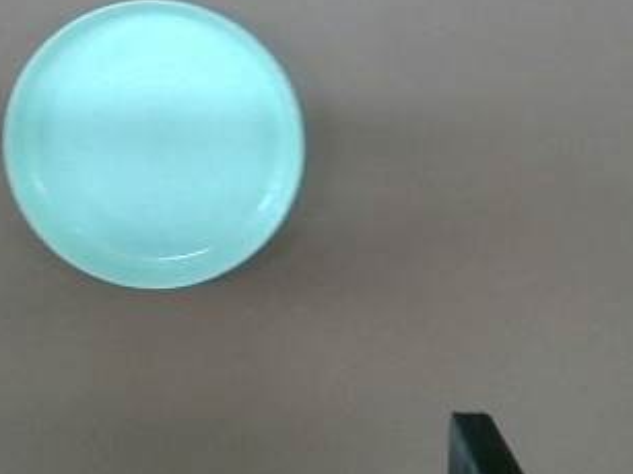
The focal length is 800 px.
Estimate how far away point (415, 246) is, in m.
0.535
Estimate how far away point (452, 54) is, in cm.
51.2
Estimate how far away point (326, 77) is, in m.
0.511
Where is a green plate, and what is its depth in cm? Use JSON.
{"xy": [155, 126], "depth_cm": 51.1}
